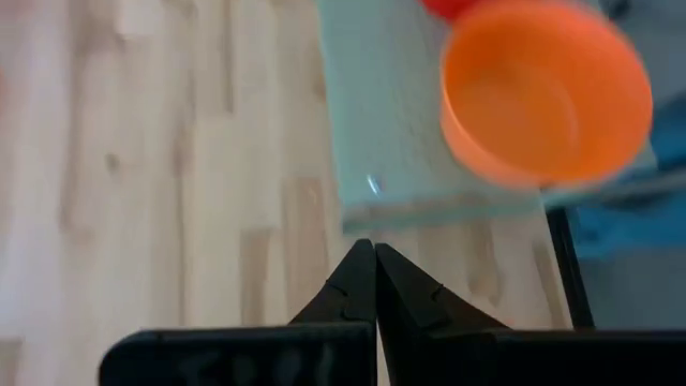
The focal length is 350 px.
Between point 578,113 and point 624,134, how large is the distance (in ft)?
0.114

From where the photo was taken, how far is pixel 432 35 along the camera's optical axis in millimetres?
251

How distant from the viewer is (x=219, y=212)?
350mm

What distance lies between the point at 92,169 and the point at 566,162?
421 mm

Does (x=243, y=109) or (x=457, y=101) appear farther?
(x=243, y=109)

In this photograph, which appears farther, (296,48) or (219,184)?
(296,48)

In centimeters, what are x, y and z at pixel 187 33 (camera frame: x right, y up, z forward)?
(-18.3, 18.7, 39.7)

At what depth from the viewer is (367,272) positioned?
0.269 feet

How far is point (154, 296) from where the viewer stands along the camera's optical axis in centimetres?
32.8

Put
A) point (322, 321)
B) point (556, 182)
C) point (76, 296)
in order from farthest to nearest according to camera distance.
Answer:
point (76, 296) → point (556, 182) → point (322, 321)

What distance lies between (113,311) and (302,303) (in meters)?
0.178

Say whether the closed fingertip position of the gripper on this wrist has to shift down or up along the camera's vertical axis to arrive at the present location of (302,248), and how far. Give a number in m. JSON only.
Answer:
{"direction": "down", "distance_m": 0.033}

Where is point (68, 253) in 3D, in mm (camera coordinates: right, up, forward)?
(-270, -56, 334)

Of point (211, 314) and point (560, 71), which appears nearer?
point (560, 71)

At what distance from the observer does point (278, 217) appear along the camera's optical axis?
351mm

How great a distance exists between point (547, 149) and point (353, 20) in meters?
0.160

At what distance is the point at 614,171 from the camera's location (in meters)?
0.185

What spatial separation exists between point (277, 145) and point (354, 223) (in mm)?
117

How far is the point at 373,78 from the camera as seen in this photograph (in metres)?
0.240

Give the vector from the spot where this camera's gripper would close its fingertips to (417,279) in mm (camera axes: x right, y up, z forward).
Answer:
(6, 0, -30)

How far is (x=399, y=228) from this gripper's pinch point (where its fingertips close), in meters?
0.248

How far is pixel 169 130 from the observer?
0.368 metres

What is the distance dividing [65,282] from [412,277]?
38.1 cm

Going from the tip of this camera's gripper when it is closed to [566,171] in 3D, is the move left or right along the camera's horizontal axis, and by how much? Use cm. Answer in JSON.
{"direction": "right", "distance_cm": 11.9}

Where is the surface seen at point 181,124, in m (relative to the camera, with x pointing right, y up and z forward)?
(-0.176, 0.076, 0.370)

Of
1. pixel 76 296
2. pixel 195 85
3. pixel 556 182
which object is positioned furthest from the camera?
pixel 195 85

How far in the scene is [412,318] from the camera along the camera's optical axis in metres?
0.066
